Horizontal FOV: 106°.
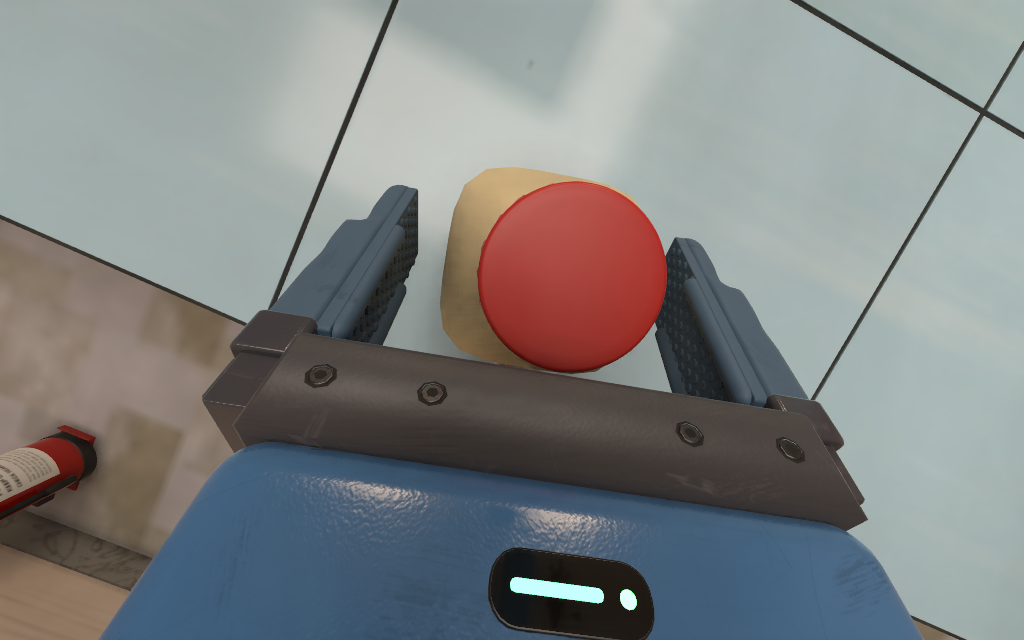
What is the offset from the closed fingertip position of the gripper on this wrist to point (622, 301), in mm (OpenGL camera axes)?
(11, -25, 72)

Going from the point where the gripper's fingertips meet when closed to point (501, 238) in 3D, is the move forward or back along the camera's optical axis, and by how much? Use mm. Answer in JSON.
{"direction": "back", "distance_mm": 74}

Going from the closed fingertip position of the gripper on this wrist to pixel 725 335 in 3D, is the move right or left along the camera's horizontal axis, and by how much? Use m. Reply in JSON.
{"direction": "right", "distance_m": 0.046}

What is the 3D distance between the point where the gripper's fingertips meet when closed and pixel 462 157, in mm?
103

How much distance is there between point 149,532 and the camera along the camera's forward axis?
115.8cm

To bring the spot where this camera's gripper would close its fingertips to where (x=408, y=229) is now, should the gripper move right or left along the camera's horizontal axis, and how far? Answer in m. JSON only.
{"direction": "left", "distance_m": 0.047}

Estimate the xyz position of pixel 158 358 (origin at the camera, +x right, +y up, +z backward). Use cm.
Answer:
(-99.2, -10.8, -108.7)

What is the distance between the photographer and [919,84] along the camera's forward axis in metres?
0.224

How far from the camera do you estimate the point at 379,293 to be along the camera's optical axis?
0.364 feet

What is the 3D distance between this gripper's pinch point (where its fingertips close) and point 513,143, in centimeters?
10.1

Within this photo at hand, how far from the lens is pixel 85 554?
1.100m

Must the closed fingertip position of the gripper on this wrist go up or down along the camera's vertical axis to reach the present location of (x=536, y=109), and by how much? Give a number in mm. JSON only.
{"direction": "up", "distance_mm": 90}

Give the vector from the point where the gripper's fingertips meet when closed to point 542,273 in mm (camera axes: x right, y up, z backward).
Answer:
(-5, -20, 73)

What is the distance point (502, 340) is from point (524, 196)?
0.029 m

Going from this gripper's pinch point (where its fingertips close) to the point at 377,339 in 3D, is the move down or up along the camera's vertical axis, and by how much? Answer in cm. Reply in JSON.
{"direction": "down", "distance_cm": 3.5}

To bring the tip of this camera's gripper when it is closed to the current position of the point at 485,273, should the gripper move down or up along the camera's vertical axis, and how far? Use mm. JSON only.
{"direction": "down", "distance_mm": 20}

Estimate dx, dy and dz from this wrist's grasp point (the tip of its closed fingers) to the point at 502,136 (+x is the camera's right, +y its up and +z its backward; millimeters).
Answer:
(-17, 75, -70)

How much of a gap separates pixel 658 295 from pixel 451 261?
68 mm

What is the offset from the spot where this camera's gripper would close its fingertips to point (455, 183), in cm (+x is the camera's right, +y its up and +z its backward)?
(-4.4, 5.0, -7.3)
